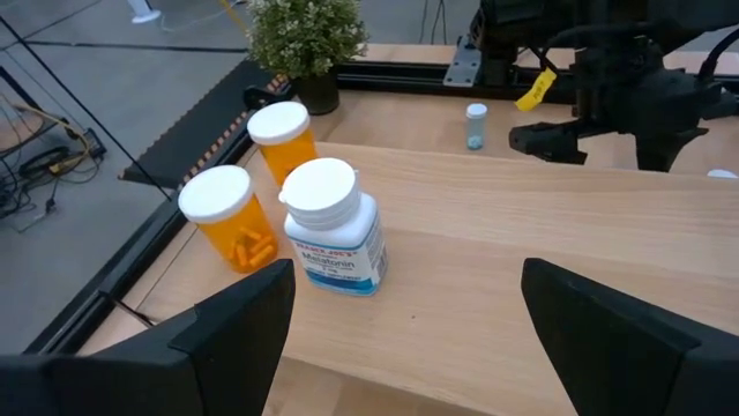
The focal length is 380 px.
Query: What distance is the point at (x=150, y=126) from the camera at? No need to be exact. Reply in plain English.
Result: Looking through the camera, the point at (x=150, y=126) is about 244cm away.
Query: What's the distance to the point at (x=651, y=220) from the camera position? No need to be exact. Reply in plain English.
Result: In this image, the depth of the point at (x=651, y=220) is roughly 25cm.
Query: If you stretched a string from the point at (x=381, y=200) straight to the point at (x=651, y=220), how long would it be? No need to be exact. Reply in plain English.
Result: The Euclidean distance from the point at (x=381, y=200) to the point at (x=651, y=220) measures 19cm.
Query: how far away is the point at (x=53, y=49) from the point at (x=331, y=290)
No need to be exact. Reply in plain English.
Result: The actual distance between the point at (x=331, y=290) and the point at (x=53, y=49) is close to 502cm.
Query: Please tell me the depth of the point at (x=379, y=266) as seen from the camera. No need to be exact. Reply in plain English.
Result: Looking through the camera, the point at (x=379, y=266) is about 24cm away.
